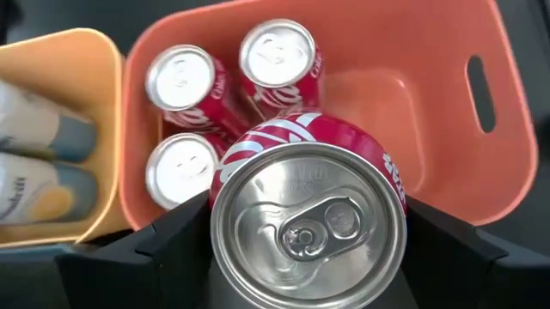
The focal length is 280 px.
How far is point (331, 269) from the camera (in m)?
0.084
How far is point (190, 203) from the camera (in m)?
0.090
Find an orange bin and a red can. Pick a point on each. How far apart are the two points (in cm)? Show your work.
Orange bin: at (400, 45), depth ≈ 26.1 cm
Red can: at (187, 85), depth ≈ 20.8 cm
Offset in the image plane ≈ 19.0 cm
Depth offset = 26.1 - 20.8 = 5.3 cm
Distance = √(offset in the image plane² + depth offset²) = √(19.0² + 5.3²) = 19.7 cm
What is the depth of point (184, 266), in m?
0.075
